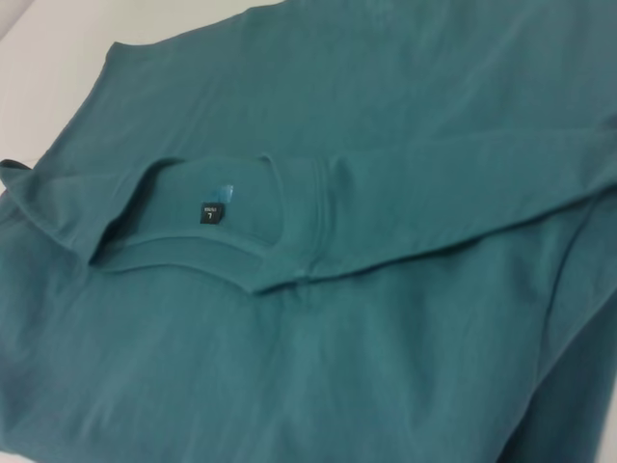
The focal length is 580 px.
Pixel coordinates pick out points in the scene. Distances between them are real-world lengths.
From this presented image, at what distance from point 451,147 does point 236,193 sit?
142mm

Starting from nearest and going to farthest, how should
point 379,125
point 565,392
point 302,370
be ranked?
point 565,392
point 302,370
point 379,125

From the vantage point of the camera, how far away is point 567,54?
0.315 meters

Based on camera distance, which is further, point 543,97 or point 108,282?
point 108,282

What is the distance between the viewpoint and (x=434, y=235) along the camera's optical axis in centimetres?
27.9

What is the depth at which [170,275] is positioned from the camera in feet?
1.173

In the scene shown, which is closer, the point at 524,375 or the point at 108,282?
the point at 524,375

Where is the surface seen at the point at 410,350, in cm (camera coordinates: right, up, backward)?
(4.1, -4.9, -24.6)

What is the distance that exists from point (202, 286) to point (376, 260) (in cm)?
10.8

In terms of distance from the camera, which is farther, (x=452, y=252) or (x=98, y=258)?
(x=98, y=258)

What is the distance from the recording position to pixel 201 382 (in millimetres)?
292

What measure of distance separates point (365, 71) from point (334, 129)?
0.178 ft

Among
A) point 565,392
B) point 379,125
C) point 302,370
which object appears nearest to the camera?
point 565,392

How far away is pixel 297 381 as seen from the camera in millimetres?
264

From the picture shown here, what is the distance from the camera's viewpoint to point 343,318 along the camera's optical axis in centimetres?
27.2

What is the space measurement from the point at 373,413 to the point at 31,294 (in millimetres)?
289

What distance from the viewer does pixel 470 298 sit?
0.812ft

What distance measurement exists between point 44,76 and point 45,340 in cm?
45.8

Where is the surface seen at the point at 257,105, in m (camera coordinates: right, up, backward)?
(-0.041, 0.096, -0.433)

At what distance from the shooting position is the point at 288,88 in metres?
0.427

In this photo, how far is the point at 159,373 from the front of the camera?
308 mm

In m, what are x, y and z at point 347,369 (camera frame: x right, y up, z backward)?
(0.015, -0.059, -0.255)

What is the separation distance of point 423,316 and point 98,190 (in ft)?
1.021
